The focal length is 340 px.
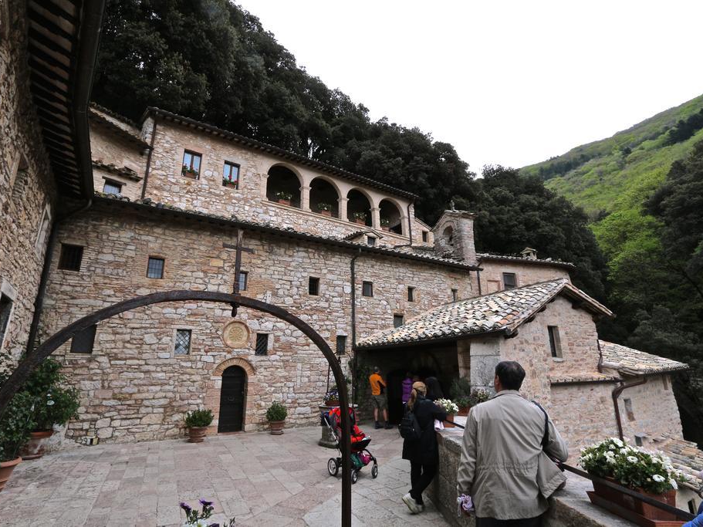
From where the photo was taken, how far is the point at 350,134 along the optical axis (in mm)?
28296

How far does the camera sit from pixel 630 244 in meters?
27.2

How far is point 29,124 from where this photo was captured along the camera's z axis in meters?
4.93

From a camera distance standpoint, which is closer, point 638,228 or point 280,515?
point 280,515

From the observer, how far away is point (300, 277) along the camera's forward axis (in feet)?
36.8

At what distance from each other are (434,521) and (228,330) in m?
7.27

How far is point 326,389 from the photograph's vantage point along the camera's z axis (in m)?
10.6

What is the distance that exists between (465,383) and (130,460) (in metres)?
7.12

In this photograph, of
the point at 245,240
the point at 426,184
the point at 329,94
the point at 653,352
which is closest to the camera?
the point at 245,240

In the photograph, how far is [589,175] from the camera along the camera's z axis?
62.2 m

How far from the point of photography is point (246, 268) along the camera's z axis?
10.3 meters

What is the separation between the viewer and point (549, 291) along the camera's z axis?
29.9ft

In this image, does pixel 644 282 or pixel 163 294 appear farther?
pixel 644 282

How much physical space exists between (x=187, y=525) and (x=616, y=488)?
2.81 meters

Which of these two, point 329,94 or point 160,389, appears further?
point 329,94

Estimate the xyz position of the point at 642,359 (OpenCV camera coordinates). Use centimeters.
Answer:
(1110, 366, 1333)

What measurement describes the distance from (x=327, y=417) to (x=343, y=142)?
25.1m

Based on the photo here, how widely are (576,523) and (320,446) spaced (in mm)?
6501

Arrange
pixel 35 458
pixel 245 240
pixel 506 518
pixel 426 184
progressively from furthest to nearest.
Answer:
1. pixel 426 184
2. pixel 245 240
3. pixel 35 458
4. pixel 506 518

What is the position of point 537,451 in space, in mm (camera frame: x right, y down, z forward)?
(1319, 1338, 2467)

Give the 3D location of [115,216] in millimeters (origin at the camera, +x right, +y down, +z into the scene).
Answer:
(-6149, -1226, 8840)

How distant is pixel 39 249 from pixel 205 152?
9372mm

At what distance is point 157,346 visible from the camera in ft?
28.6
